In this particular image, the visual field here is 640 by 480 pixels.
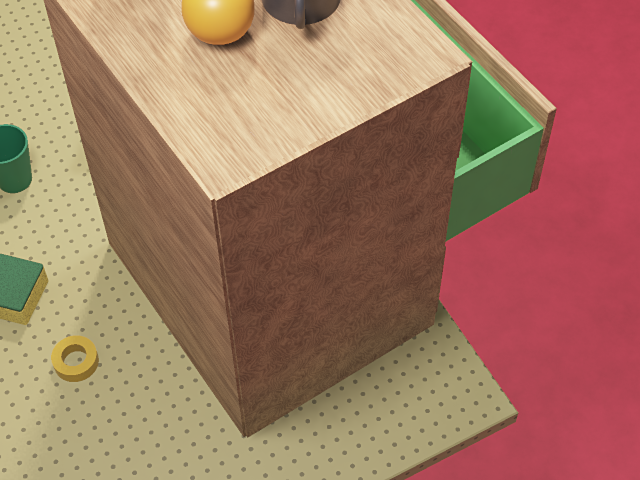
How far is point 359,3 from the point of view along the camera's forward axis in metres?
1.225

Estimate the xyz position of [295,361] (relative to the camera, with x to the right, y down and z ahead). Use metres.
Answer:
(-0.029, 0.143, 1.420)

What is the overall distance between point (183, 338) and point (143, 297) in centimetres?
11.8

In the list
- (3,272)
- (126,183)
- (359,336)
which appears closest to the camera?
(126,183)

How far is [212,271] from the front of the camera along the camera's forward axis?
47.81 inches

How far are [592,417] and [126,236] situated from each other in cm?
115.8

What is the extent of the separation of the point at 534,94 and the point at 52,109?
767mm

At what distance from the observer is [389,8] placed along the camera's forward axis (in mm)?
1220

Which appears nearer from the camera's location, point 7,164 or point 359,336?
point 359,336

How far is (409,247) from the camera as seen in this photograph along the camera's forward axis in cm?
138.1

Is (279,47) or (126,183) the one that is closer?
(279,47)

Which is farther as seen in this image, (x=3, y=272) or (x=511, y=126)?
(x=3, y=272)

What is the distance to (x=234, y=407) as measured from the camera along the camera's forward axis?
1.456m

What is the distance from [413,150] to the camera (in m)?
1.228

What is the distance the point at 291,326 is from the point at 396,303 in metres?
0.174

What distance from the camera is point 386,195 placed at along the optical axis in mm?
1263

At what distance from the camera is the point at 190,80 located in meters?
1.168

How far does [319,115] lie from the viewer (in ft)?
3.746

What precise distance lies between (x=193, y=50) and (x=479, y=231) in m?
1.464

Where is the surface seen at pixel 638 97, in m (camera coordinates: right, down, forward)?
(0.731, -0.327, 2.775)

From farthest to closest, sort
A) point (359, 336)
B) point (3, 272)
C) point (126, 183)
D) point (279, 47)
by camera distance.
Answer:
point (3, 272) > point (359, 336) > point (126, 183) > point (279, 47)

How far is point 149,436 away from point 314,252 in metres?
0.390

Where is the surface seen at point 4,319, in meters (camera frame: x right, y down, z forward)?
(-0.415, 0.105, 1.591)
